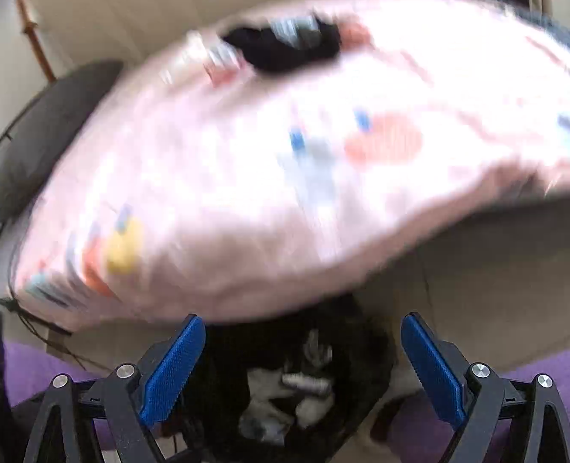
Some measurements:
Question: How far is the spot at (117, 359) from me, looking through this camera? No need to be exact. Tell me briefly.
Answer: 58cm from the camera.

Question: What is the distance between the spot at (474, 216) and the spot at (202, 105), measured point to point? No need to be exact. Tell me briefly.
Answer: approx 28cm

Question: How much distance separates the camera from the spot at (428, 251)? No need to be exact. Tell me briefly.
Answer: Around 49cm.

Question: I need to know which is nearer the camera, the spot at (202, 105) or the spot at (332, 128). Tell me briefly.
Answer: The spot at (332, 128), by the look of it.

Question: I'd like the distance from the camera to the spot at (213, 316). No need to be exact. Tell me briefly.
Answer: Roughly 18cm.

